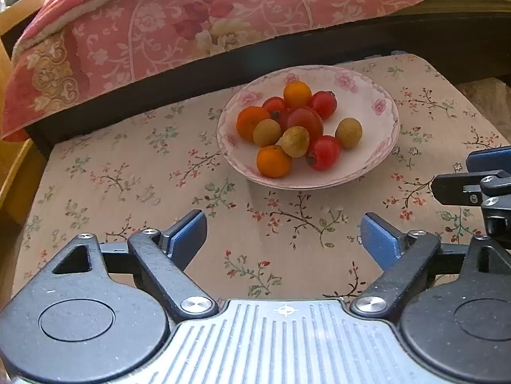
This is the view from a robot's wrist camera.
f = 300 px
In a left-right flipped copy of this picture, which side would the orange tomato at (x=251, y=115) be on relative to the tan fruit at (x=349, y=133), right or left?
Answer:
right
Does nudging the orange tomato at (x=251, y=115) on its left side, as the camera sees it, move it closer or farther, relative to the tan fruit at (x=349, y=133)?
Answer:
closer
